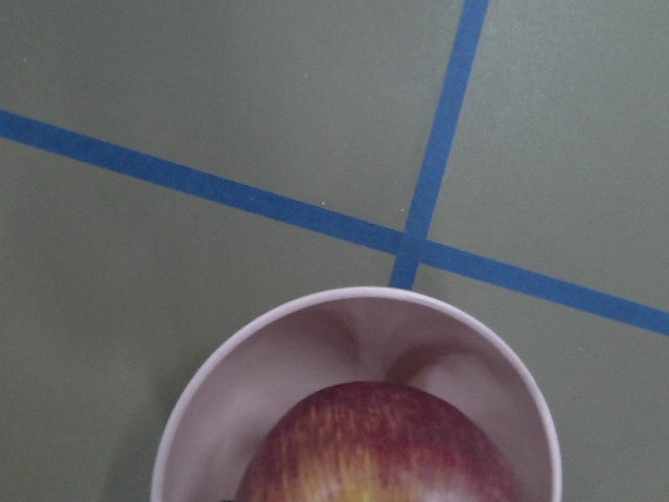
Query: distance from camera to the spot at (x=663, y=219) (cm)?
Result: 21.1 cm
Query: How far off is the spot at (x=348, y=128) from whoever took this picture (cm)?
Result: 19.6 cm
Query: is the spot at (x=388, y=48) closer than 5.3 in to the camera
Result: No
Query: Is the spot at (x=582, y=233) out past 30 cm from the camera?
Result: No
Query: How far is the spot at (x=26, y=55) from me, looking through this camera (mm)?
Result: 184 mm
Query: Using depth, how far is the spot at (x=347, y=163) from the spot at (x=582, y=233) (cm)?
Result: 10.5 cm
